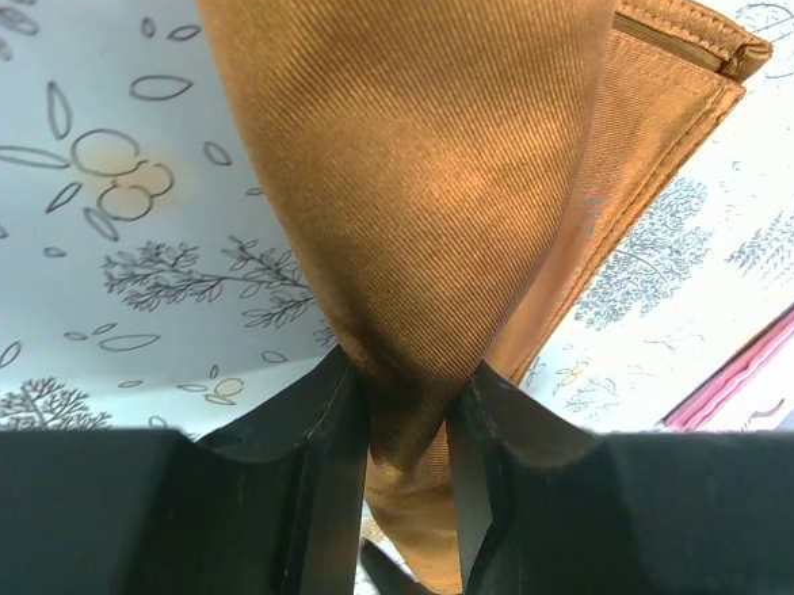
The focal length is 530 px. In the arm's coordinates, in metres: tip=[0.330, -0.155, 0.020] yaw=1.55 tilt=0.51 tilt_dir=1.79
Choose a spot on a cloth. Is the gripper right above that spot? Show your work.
Cloth: at (790, 363)
Where the gripper would land: (395, 323)
Gap right in the picture ≈ 0.322 m
Gap up in the picture ≈ -0.204 m
Picture right, in the arm's axes = (cos(yaw), sin(yaw)) = (cos(1.55), sin(1.55)) = (0.021, 1.000)
Picture up, in the arm's axes = (-sin(yaw), cos(yaw)) = (-1.000, 0.021)
Move = gap right * picture right + gap up * picture up = 0.322 * (0.021, 1.000) + (-0.204) * (-1.000, 0.021) = (0.211, 0.318) m
Target = tip + move = (0.330, -0.155) + (0.211, 0.318) = (0.541, 0.163) m
Distance to move = sqrt(0.211^2 + 0.318^2) = 0.382 m
Lined up (within 0.02 m)? 0.382 >= 0.02, so no
